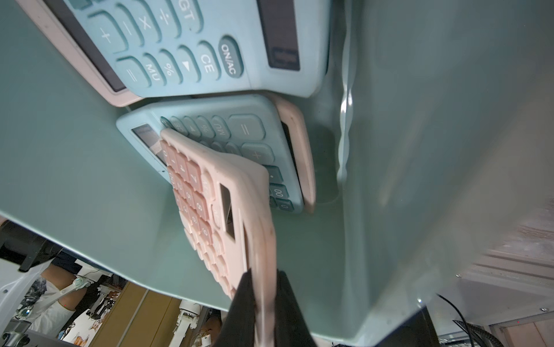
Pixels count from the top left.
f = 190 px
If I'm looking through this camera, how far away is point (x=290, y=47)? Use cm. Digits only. 8.0
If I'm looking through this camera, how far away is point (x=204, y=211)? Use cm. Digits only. 12.2
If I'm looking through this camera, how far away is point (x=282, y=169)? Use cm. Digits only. 13.5
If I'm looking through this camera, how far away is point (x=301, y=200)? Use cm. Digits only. 15.4
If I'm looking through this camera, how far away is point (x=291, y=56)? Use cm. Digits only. 8.3
